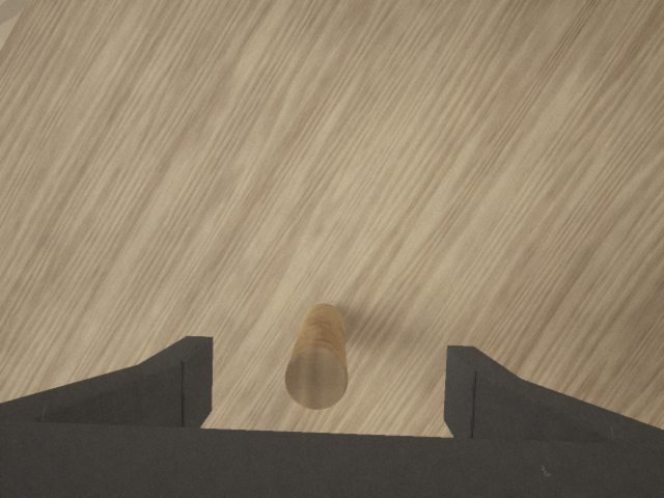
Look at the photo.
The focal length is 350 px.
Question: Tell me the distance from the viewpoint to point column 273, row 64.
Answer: The depth of point column 273, row 64 is 188 millimeters.

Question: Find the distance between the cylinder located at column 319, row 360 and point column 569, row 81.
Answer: The vector from the cylinder located at column 319, row 360 to point column 569, row 81 has a length of 192 millimeters.

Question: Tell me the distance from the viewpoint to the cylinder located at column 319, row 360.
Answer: From the viewpoint of this photo, the cylinder located at column 319, row 360 is 122 millimeters away.

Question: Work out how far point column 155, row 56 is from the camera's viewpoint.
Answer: From where the picture was taken, point column 155, row 56 is about 188 millimeters away.

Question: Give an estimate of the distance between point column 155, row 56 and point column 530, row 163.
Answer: The vector from point column 155, row 56 to point column 530, row 163 has a length of 208 millimeters.

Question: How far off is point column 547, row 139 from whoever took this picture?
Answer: The distance between the camera and point column 547, row 139 comes out to 189 millimeters.

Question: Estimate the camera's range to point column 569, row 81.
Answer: The estimated depth of point column 569, row 81 from the camera is 187 millimeters.

